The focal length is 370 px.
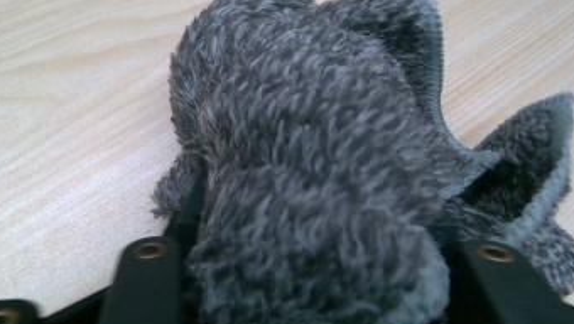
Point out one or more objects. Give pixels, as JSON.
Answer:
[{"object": "fuzzy grey crumpled cloth", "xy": [316, 183]}]

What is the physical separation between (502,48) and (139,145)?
0.167 m

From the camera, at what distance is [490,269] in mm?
68

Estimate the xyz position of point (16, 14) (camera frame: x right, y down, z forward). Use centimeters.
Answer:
(-11.7, -6.4, 15.2)

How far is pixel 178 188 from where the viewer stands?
0.096 meters

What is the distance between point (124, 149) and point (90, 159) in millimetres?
12

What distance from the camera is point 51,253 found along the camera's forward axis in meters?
0.107

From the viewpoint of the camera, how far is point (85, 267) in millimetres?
106

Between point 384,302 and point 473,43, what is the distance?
15.7cm

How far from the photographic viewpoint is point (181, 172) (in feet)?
0.320

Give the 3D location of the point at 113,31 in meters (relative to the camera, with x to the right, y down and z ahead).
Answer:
(-0.074, -0.056, 0.154)

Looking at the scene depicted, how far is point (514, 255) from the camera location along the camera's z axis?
72mm

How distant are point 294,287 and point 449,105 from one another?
12.2cm

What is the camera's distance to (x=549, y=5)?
0.644 feet

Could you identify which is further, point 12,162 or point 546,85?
point 546,85

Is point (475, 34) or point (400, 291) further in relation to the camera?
point (475, 34)

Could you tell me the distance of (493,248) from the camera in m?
0.074

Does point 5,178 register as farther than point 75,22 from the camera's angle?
No
